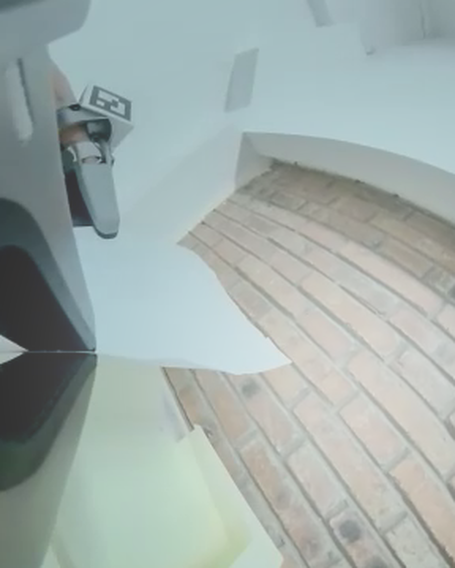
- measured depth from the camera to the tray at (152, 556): 5.2 inches
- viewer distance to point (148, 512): 7.2 inches
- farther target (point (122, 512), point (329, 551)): point (329, 551)
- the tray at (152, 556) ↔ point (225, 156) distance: 38.7 inches
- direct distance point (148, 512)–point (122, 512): 1.5 inches
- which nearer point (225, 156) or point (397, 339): point (397, 339)
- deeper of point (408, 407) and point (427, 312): point (427, 312)
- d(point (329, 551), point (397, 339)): 13.9 inches
